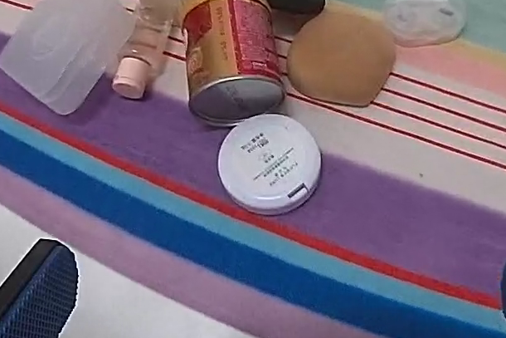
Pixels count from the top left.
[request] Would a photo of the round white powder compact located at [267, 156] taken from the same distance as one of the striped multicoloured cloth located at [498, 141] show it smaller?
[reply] yes
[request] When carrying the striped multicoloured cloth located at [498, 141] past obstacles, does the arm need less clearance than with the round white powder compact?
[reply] no
